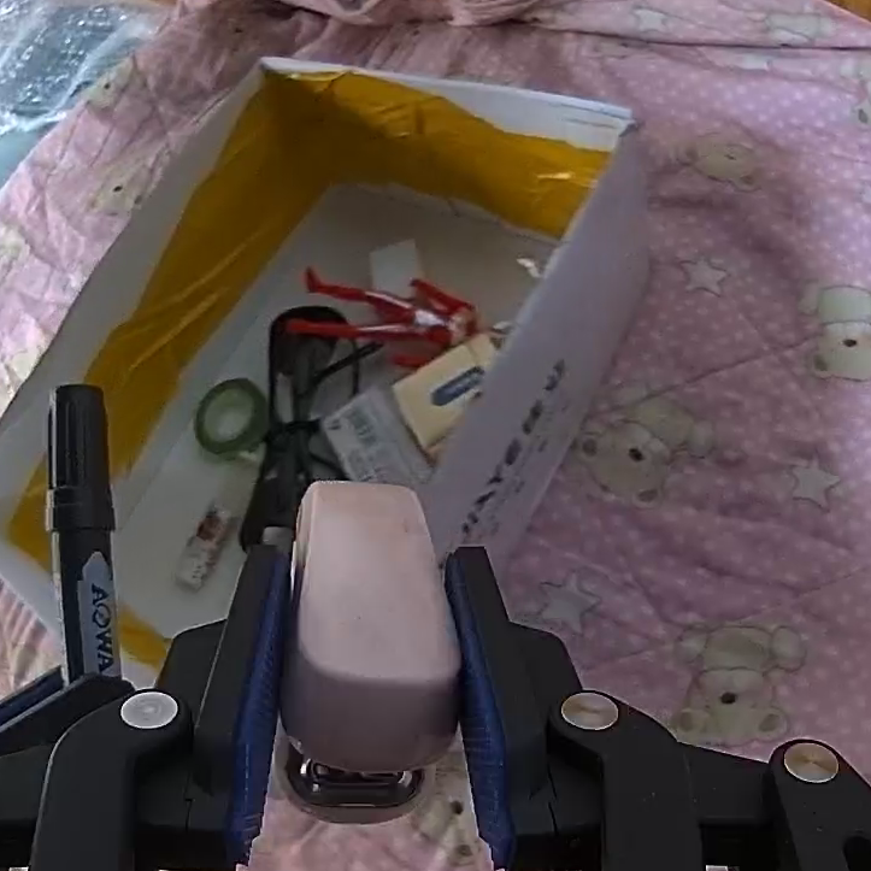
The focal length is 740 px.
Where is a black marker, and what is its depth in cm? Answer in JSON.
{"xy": [77, 445], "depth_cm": 15.5}
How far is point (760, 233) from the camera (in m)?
0.354
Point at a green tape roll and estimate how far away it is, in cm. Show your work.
Position in the image: (231, 418)
Edge pixels: (229, 380), (229, 457)
Size in pixels = 457 - 380 = 77 px
True size: about 4.6 cm
Distance from the camera = focal length * true size / size in pixels = 740 * 4.6 / 77 = 44.2 cm
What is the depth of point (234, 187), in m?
0.414
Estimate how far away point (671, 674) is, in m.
0.283
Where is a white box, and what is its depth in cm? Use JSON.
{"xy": [565, 321], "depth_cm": 28.1}
